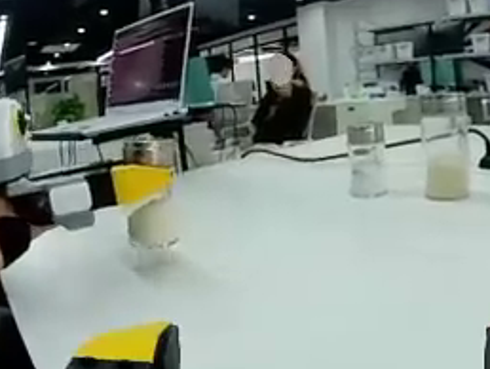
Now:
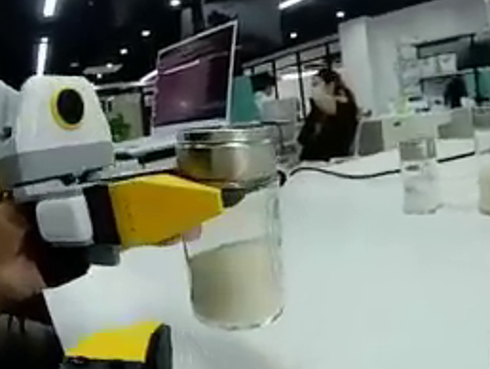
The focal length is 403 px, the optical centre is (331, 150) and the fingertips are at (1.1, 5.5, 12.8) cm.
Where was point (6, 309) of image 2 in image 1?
out of view
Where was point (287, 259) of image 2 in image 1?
[236, 240]
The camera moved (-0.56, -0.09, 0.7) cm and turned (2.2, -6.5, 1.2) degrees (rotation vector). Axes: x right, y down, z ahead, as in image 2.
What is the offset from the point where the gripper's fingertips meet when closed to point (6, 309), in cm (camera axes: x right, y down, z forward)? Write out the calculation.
Same point in image 1: out of view, so can't triangulate
Estimated depth ≈ 18.5 cm
Right of the camera ≈ -21.5 cm
Down from the camera ≈ 10.5 cm
Offset = (right, down, depth) - fingertips = (-21.5, 10.5, 18.5) - (1.1, 5.5, 12.8) = (-22.6, 5.0, 5.7) cm
Between the fingers? no
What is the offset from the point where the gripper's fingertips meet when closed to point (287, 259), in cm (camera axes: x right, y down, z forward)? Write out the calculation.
Same point in image 1: (236, 240)
Lens distortion: small
Corrected for the turn = (236, 240) rotated by (-2.2, 6.5, -1.2) degrees = (285, 256)
Shift in y = 256 - 259 = -3 px, too small to triangulate
Estimated depth ≈ 37.9 cm
Right of the camera ≈ -4.3 cm
Down from the camera ≈ 10.6 cm
Offset = (right, down, depth) - fingertips = (-4.3, 10.6, 37.9) - (1.1, 5.5, 12.8) = (-5.4, 5.1, 25.1) cm
Between the fingers? no
